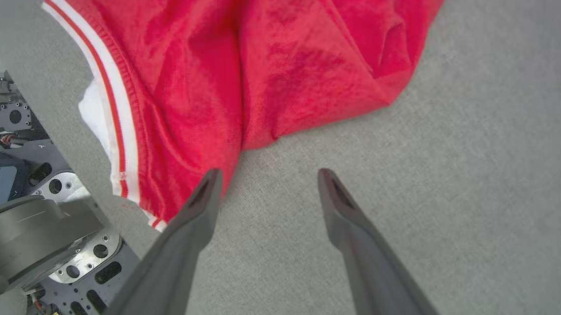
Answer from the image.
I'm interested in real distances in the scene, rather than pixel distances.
> How far do you reckon point 252,31 is from point 109,29? No need to be exact. Tell me briefly.
Estimated: 10 centimetres.
> How much is the distance from point 340,97 to point 409,44? No need to be exact. Answer in a sentence.
That's roughly 7 centimetres.
> Say which is more distant from the camera: point 365,259 or point 321,131. Answer in a sentence.
My answer is point 321,131.
> I'm checking: point 203,10 further than 6 centimetres from the camera?
yes
> Does the gap between the lens and point 252,31 exceed 30 centimetres?
no
